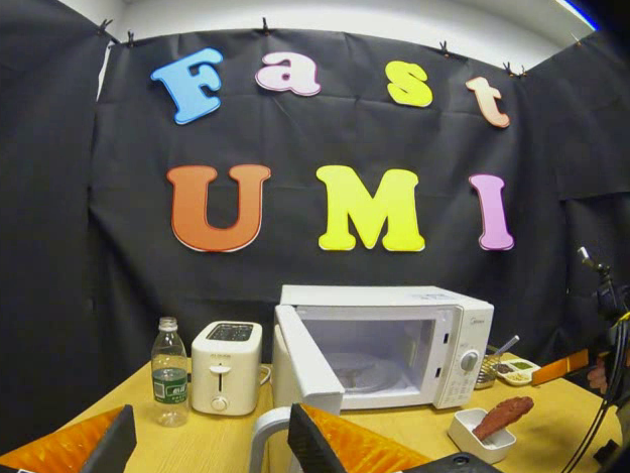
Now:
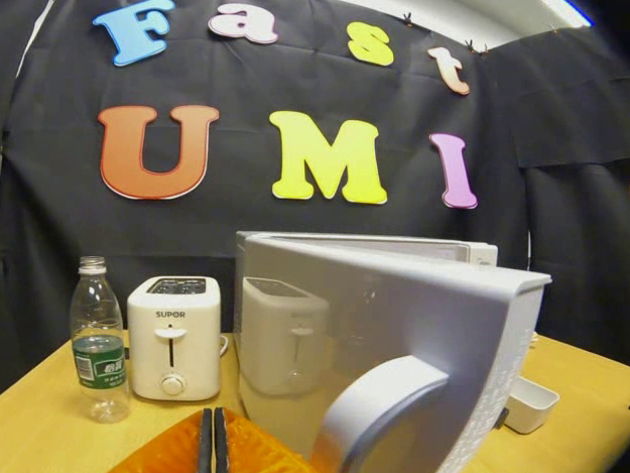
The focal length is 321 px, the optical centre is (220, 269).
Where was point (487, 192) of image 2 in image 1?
[525, 230]
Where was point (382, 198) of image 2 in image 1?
[420, 245]
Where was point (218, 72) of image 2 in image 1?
[268, 128]
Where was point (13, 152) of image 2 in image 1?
[96, 206]
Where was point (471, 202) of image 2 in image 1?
[507, 243]
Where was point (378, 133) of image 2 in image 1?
[418, 181]
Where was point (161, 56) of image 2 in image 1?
[216, 114]
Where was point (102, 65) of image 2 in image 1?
[164, 122]
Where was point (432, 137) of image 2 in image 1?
[472, 179]
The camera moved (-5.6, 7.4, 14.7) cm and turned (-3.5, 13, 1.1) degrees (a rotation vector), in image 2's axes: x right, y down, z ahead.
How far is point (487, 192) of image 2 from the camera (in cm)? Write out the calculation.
In image 1: (525, 230)
Lens distortion: too large to triangulate
Depth ≈ 80.8 cm
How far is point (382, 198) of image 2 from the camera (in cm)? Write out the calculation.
In image 1: (420, 245)
Lens distortion: too large to triangulate
Depth ≈ 81.4 cm
